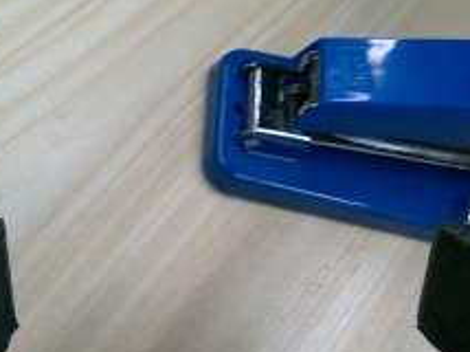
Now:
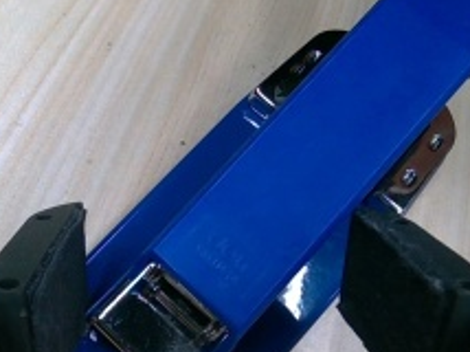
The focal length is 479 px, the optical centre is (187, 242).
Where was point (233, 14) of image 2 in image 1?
[443, 1]
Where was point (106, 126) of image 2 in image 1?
hidden
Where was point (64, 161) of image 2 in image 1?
hidden
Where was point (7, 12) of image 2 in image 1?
out of view
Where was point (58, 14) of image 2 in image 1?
out of view
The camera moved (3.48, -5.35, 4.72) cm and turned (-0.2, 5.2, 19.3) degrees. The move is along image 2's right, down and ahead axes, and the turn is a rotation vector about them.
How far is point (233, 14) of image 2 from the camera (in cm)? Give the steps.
Match in image 1: (443, 1)
Lens distortion: small
Without the rotation = (443, 1) rotated by (0.2, -5.2, -19.3) degrees = (301, -54)
Parallax in x = 301 - 233 = 68 px
Pixels from centre = 301 - 187 = 114 px
Depth = (focal length * move right - pixels from centre * move ahead) / parallax = (479 * 3.48 - 114 * 4.72) / 68 = (1666.92 - 538.08) / 68 = 1128.84 / 68 = 16.6 cm
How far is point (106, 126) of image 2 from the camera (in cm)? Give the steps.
Match in image 1: hidden, so can't triangulate
Depth: about 13.6 cm
